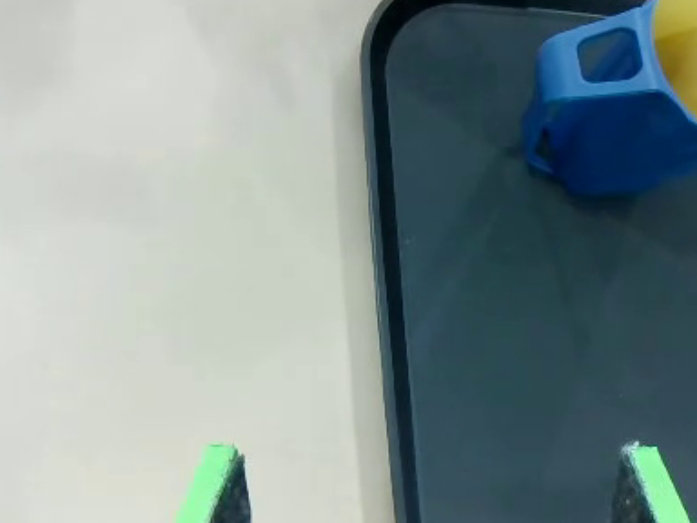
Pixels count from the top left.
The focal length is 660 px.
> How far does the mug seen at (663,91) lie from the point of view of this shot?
About 20.3 cm.
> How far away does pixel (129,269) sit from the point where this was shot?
About 29.4 cm.
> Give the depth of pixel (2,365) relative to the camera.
About 27.9 cm.
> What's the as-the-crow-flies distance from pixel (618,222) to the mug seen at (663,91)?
About 13.1 cm.
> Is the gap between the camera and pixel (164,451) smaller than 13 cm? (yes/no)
No.
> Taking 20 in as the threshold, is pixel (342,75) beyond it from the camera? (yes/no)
No.
